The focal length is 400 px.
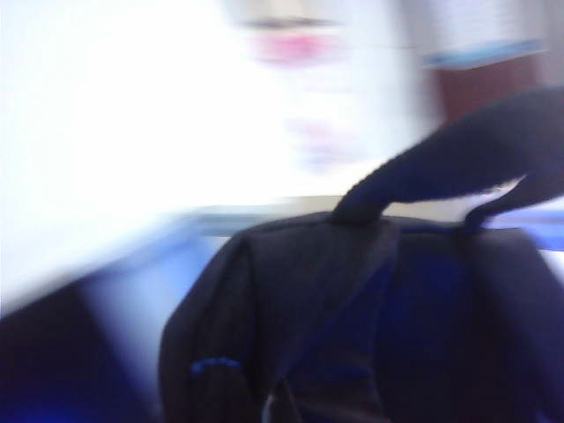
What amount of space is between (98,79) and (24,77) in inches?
3.36

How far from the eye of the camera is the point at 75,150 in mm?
499

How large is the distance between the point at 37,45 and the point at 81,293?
29.3 cm

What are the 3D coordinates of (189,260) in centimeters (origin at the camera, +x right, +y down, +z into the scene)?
(-15.4, 7.3, 61.2)

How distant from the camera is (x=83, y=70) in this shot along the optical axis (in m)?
0.503

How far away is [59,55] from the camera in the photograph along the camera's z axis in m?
0.481

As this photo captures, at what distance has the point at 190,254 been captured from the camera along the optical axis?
24.31 inches

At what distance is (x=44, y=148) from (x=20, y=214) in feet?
0.267

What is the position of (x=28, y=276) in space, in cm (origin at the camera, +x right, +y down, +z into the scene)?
(-29.8, 7.3, 45.9)

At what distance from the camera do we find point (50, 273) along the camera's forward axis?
0.475 meters

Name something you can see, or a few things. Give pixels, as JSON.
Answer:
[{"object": "dark strap", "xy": [424, 172]}, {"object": "backpack", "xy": [352, 316]}]

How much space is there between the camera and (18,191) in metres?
0.456

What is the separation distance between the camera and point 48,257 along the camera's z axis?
1.557ft

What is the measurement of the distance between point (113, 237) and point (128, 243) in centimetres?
2.1

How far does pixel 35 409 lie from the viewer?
418 millimetres
